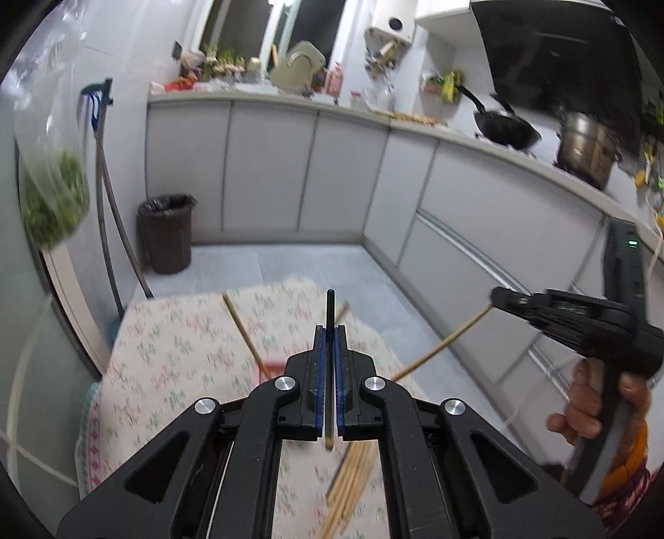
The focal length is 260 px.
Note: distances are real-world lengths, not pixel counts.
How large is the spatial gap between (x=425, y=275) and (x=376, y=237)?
44.1 centimetres

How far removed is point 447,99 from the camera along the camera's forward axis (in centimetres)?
129.4

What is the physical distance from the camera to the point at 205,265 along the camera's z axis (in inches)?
43.63

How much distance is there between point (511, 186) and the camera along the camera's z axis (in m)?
0.641

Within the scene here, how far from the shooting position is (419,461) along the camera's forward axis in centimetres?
4.7

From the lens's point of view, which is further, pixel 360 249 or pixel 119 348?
pixel 360 249

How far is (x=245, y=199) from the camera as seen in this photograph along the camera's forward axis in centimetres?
118.3

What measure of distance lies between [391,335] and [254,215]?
2.888ft

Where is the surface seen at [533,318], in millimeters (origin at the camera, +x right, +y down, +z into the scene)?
(178, 42, 172)

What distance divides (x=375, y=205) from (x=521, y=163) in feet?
2.939

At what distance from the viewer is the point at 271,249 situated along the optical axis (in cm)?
135.4

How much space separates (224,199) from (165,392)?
39.67 inches

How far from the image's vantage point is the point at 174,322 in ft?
1.524

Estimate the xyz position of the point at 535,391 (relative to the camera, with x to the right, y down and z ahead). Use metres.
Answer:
(0.633, 0.376, 0.540)

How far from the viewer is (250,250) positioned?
1.300 meters

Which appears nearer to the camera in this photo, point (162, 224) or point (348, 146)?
point (162, 224)

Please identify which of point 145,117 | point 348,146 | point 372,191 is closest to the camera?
point 145,117

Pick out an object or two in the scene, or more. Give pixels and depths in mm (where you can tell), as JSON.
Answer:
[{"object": "floral tablecloth", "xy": [174, 357], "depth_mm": 402}, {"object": "black chopstick", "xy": [330, 311]}]
